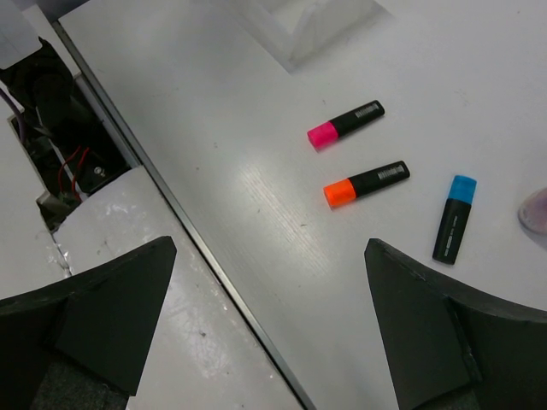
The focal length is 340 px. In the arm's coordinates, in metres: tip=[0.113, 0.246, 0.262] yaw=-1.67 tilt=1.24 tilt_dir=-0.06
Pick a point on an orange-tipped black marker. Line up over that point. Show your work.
Orange-tipped black marker: at (360, 185)
Where the gripper would land: (304, 297)
Error right in the image ≈ 0.071 m
Error up in the image ≈ 0.127 m
Image right, in the arm's axes = (cos(yaw), sin(yaw)) = (cos(-1.67), sin(-1.67)) = (-0.099, -0.995)
Image up, in the arm's axes = (-sin(yaw), cos(yaw)) = (0.995, -0.099)
Move = error right * image right + error up * image up = 0.071 * (-0.099, -0.995) + 0.127 * (0.995, -0.099) = (0.119, -0.083) m
Target = tip + move = (0.113, 0.246) + (0.119, -0.083) = (0.232, 0.163) m
Length of the move = sqrt(0.119^2 + (-0.083)^2) = 0.145 m
Already lined up (within 0.02 m)? 0.145 >= 0.02, so no
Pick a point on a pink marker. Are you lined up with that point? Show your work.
Pink marker: at (350, 121)
Where the gripper would land: (304, 297)
Error right in the image ≈ 0.066 m
Error up in the image ≈ 0.217 m
Image right, in the arm's axes = (cos(yaw), sin(yaw)) = (cos(-1.67), sin(-1.67)) = (-0.099, -0.995)
Image up, in the arm's axes = (-sin(yaw), cos(yaw)) = (0.995, -0.099)
Move = error right * image right + error up * image up = 0.066 * (-0.099, -0.995) + 0.217 * (0.995, -0.099) = (0.209, -0.087) m
Target = tip + move = (0.113, 0.246) + (0.209, -0.087) = (0.322, 0.159) m
Length of the move = sqrt(0.209^2 + (-0.087)^2) = 0.226 m
Lined up (within 0.02 m)? 0.226 >= 0.02, so no
